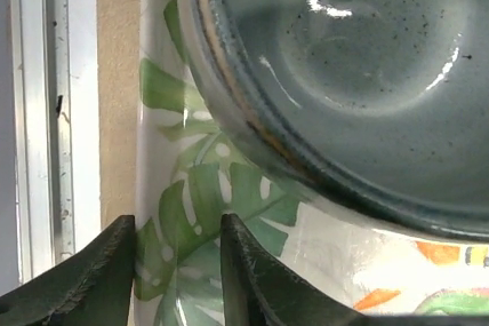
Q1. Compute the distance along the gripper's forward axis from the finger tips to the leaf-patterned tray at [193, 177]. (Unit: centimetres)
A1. 0.8 centimetres.

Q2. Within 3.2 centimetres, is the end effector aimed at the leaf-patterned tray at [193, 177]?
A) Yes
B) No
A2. A

